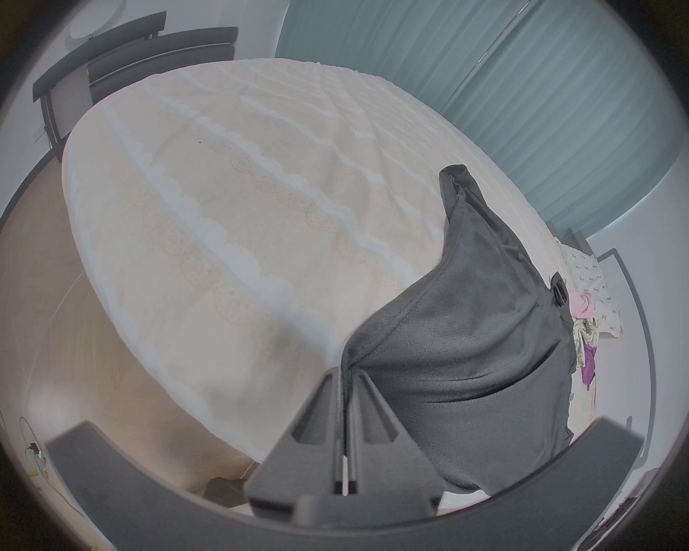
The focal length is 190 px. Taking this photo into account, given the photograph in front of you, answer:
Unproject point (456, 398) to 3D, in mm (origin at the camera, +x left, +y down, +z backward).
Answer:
(-82, 89, -107)

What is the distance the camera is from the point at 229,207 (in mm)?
108

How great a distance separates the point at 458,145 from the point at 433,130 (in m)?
0.130

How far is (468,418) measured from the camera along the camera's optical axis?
0.333 ft

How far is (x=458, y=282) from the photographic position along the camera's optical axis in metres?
0.144

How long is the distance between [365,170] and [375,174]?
0.011 metres

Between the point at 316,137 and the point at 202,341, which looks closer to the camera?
the point at 202,341

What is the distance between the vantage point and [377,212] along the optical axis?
0.516ft

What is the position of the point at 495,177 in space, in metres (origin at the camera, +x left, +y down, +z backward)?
(-0.579, -0.374, -0.537)

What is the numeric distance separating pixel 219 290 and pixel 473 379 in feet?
0.598

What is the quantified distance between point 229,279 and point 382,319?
0.089 metres

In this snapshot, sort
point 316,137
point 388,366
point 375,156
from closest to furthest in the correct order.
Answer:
1. point 388,366
2. point 316,137
3. point 375,156

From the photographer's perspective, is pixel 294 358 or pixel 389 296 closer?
pixel 294 358

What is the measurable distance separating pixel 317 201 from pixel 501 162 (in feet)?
5.573

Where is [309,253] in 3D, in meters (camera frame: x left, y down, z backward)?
(0.022, -0.014, -0.116)

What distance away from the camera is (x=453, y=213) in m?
0.195

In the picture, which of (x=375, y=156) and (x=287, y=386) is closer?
(x=287, y=386)

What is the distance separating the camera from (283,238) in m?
0.114

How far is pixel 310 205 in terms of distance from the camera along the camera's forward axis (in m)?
0.133

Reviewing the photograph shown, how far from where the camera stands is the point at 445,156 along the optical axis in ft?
1.097

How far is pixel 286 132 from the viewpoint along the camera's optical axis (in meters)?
0.163

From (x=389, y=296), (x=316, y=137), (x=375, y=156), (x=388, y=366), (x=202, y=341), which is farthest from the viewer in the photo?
(x=375, y=156)

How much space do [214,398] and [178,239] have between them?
3.60 inches
